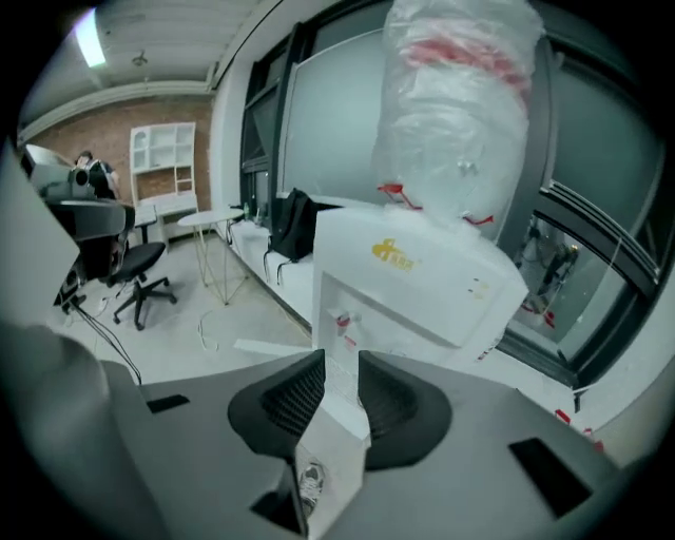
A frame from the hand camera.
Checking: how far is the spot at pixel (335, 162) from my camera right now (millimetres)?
1074 mm
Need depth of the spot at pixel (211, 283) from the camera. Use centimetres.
148.2 cm
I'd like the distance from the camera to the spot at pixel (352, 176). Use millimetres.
1027 mm
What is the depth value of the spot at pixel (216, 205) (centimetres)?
240.1 cm
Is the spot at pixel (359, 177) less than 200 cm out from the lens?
yep
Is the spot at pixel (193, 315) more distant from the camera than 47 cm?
yep
